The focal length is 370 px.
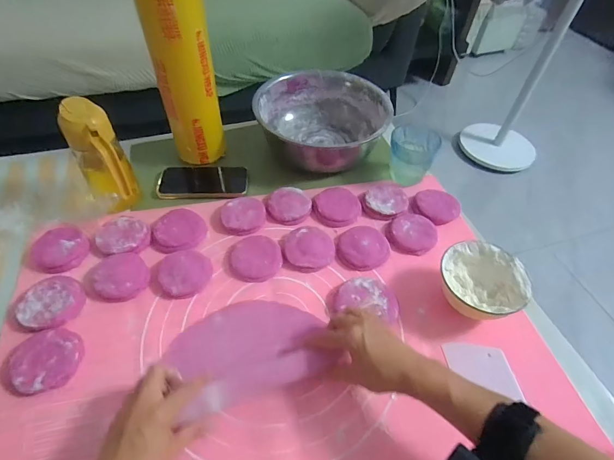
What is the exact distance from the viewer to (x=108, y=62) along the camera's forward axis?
1.123 metres

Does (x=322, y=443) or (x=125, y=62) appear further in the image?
(x=125, y=62)

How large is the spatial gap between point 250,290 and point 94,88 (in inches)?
38.68

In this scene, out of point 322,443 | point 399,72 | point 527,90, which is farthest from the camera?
point 399,72

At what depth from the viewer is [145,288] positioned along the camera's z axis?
530 mm

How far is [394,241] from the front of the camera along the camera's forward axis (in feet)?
1.977

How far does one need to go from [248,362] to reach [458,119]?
2094mm

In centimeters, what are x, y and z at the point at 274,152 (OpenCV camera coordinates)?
(-6.4, -15.2, 72.2)

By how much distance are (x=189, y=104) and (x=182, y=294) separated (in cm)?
31.7

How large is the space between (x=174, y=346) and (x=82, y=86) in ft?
3.311

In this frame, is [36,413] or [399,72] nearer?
[36,413]

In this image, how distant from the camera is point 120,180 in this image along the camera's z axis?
55.7 centimetres

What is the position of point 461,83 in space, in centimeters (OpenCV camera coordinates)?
(84.8, -80.3, 202.2)

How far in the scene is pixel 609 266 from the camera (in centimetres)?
122.1

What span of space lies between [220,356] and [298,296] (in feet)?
0.435

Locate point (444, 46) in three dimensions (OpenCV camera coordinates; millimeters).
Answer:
(593, -795, 1593)

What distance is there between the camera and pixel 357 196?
657mm

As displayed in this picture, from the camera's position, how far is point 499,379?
0.482 meters

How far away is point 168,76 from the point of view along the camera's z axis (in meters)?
0.577

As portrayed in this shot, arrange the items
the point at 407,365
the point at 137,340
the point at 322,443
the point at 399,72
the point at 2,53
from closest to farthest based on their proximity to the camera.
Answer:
the point at 407,365
the point at 322,443
the point at 137,340
the point at 2,53
the point at 399,72

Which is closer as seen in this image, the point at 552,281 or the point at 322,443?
the point at 322,443

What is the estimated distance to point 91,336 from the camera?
49.2cm

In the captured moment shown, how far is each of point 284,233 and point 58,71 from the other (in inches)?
37.99
